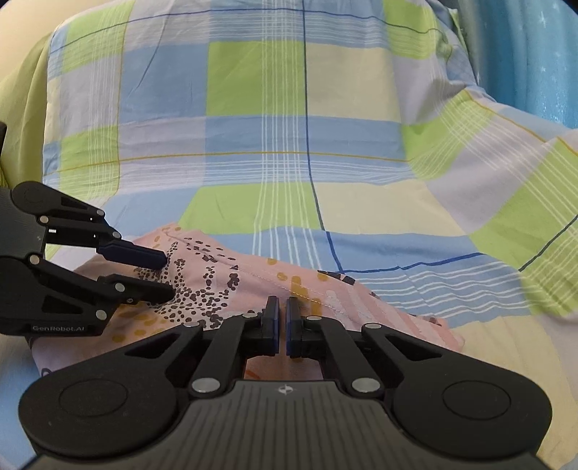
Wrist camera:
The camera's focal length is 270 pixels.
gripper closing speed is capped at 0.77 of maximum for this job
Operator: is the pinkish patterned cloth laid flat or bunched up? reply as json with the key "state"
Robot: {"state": "bunched up"}
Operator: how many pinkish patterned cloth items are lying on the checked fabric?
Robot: there's one pinkish patterned cloth item.
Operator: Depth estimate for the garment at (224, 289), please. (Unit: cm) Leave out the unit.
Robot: 17.3
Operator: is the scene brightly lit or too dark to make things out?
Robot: brightly lit
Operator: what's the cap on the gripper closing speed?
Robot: it's capped at 0.77 of maximum.
